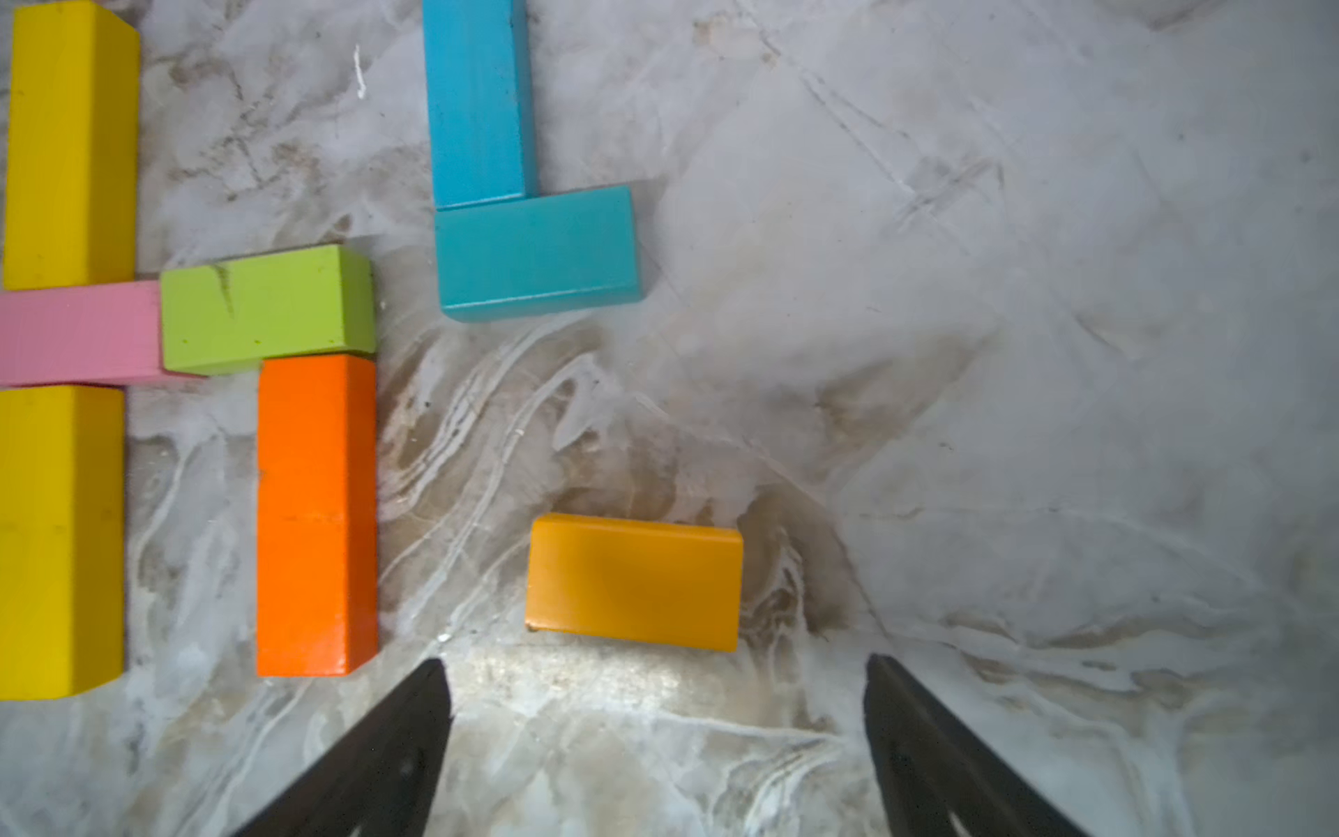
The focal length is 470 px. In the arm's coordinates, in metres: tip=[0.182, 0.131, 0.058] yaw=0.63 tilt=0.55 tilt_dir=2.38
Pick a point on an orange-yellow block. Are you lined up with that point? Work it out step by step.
Orange-yellow block: at (625, 579)
Where the gripper would land: (675, 625)
Gap right in the image ≈ -0.015 m
Gap up in the image ≈ 0.011 m
Image right, in the arm's axes = (cos(yaw), sin(yaw)) = (cos(0.63), sin(0.63)) = (0.808, 0.589)
Image up, in the arm's axes = (-sin(yaw), cos(yaw)) = (-0.589, 0.808)
Move = gap right * image right + gap up * image up = -0.015 * (0.808, 0.589) + 0.011 * (-0.589, 0.808) = (-0.019, 0.000) m
Target = tip + move = (0.182, 0.131) + (-0.019, 0.000) = (0.163, 0.131) m
Length of the move = sqrt((-0.019)^2 + 0.000^2) = 0.019 m
Lined up (within 0.02 m)? 0.019 < 0.02, so yes
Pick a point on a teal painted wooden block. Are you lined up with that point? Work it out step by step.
Teal painted wooden block: at (546, 254)
Where the gripper would land: (675, 625)
Gap right in the image ≈ -0.039 m
Gap up in the image ≈ 0.098 m
Image right, in the arm's axes = (cos(yaw), sin(yaw)) = (cos(0.63), sin(0.63)) = (0.808, 0.589)
Image up, in the arm's axes = (-sin(yaw), cos(yaw)) = (-0.589, 0.808)
Move = gap right * image right + gap up * image up = -0.039 * (0.808, 0.589) + 0.098 * (-0.589, 0.808) = (-0.089, 0.056) m
Target = tip + move = (0.182, 0.131) + (-0.089, 0.056) = (0.093, 0.187) m
Length of the move = sqrt((-0.089)^2 + 0.056^2) = 0.105 m
Lined up (within 0.02 m)? 0.105 >= 0.02, so no
